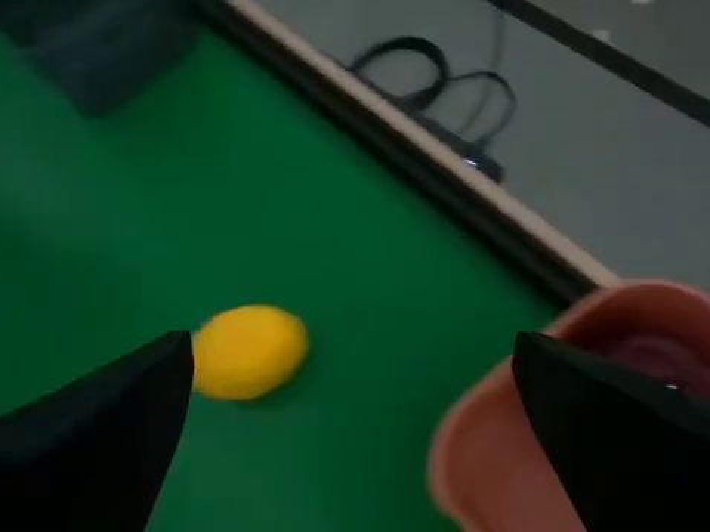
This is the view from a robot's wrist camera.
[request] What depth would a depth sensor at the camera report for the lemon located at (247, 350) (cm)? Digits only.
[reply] 25.2
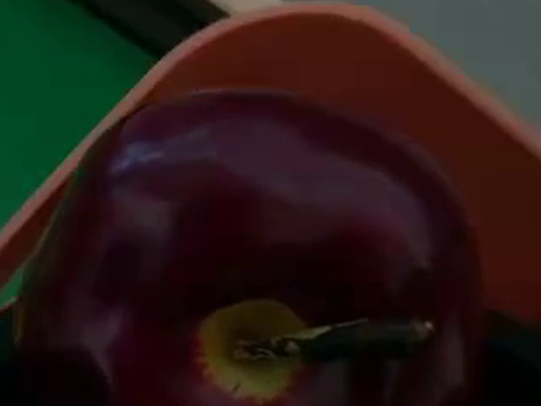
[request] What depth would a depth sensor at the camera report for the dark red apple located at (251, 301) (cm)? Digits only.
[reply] 6.9
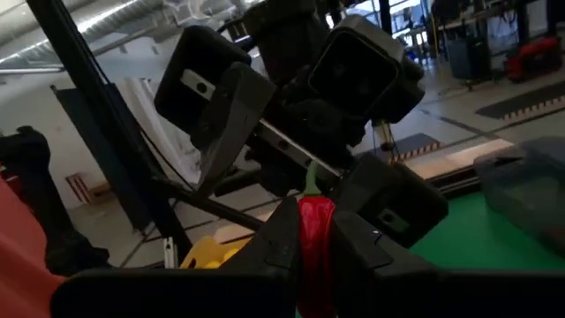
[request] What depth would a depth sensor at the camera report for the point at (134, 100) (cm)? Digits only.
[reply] 370.7
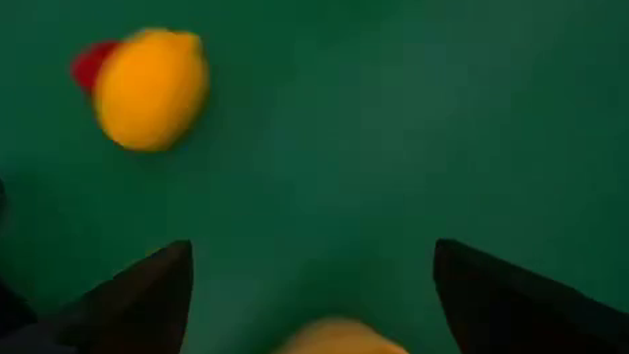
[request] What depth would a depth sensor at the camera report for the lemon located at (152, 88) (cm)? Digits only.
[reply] 22.0
